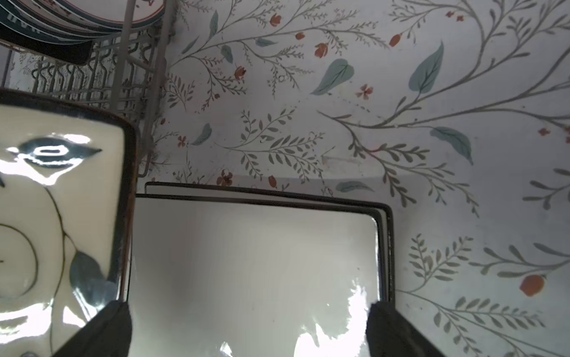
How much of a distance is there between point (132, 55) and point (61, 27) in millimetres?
76

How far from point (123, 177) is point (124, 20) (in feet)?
0.738

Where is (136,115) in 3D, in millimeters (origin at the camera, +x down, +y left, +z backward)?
(-69, 175, -308)

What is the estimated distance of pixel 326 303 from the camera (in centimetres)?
17.7

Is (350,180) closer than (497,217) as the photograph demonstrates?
No

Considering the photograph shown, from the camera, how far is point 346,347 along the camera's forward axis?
0.172 metres

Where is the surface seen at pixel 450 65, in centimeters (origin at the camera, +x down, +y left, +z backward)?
(-6.7, -10.3, -18.8)

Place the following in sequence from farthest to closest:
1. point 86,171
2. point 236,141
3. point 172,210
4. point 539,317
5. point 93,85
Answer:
point 93,85, point 236,141, point 172,210, point 539,317, point 86,171

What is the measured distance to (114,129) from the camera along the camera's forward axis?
0.115m

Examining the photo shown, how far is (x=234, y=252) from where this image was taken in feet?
0.658

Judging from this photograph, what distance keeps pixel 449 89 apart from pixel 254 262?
16.2cm

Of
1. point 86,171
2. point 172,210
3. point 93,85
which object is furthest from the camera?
point 93,85

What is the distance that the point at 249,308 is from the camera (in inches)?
7.67

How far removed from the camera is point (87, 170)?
11.4cm

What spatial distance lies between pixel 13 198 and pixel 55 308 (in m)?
0.050

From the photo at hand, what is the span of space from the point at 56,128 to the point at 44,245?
0.050 metres

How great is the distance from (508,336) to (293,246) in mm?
116

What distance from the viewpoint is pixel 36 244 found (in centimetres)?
11.6

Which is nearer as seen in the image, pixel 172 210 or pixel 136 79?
pixel 172 210

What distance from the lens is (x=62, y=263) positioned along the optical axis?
11.7 centimetres

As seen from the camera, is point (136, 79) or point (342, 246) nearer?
point (342, 246)

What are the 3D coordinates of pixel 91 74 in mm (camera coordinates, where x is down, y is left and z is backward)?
(-137, 275, -361)

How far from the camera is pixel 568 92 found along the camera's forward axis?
166 millimetres
